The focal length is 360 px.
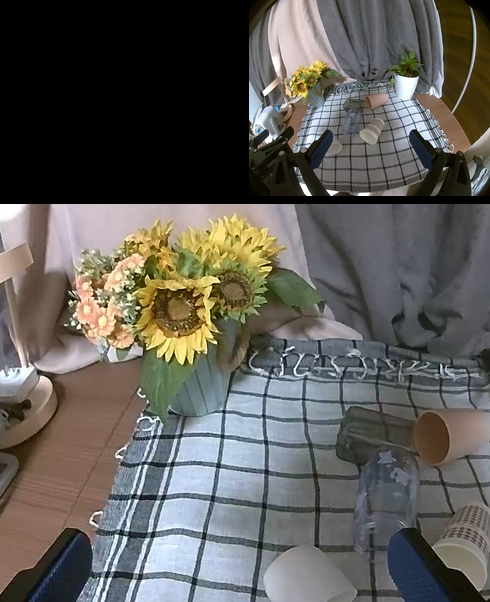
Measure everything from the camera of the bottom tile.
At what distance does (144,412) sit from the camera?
0.545 metres

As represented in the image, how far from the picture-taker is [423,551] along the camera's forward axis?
0.290 ft

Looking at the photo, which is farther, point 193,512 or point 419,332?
point 419,332

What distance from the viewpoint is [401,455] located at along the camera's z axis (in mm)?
370

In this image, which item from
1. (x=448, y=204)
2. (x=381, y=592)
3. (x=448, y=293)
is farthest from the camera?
(x=448, y=293)

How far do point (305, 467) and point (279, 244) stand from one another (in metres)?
0.333

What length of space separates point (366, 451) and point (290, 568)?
20.2 centimetres

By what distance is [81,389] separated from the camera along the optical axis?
2.018 feet

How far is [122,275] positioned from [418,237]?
43.0 cm

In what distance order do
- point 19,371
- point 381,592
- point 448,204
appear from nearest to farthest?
point 381,592 < point 448,204 < point 19,371

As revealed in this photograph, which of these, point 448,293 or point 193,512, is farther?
point 448,293

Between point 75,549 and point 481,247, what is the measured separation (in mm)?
577

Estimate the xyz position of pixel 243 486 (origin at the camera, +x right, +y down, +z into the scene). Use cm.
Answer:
(-0.2, 10.0, 42.6)

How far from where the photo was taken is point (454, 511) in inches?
14.94

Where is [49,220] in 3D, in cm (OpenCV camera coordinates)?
(-36.0, -34.8, 53.7)

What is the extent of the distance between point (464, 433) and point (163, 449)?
408 millimetres

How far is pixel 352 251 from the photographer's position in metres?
0.512

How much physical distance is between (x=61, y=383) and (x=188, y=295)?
16.39 inches

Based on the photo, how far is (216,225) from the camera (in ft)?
1.399

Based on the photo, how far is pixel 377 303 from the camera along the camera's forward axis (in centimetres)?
55.6

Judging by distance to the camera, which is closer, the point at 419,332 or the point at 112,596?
the point at 112,596

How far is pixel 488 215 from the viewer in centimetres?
37.4

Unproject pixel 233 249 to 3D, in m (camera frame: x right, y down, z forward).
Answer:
(-0.013, -0.189, 0.418)
